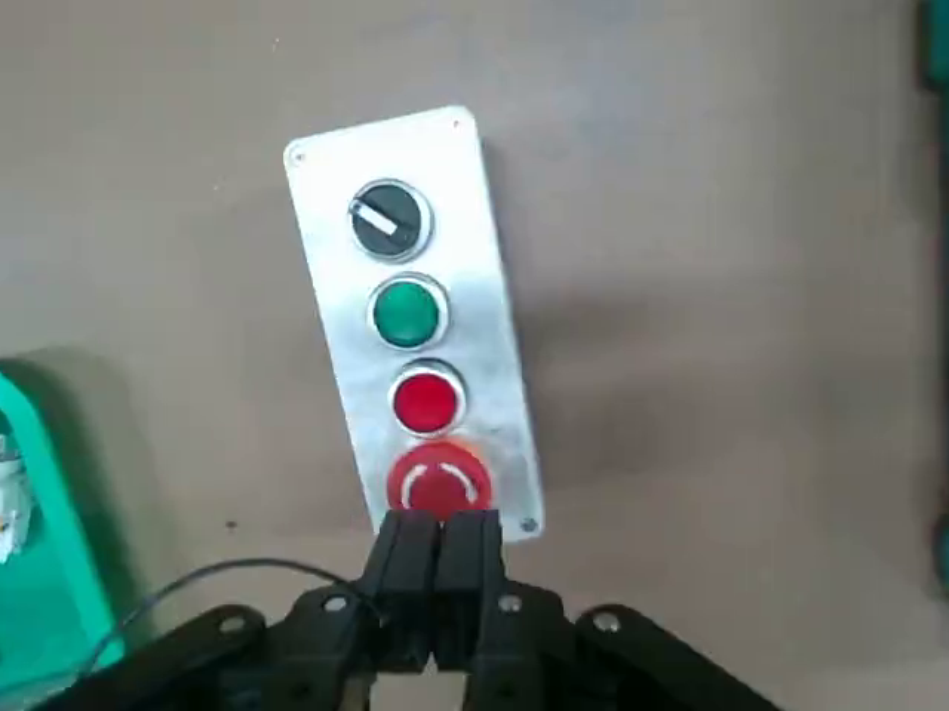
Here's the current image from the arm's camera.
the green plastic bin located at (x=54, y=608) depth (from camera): 33.2 centimetres.
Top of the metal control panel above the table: 9.0 centimetres.
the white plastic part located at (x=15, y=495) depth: 29.7 centimetres.
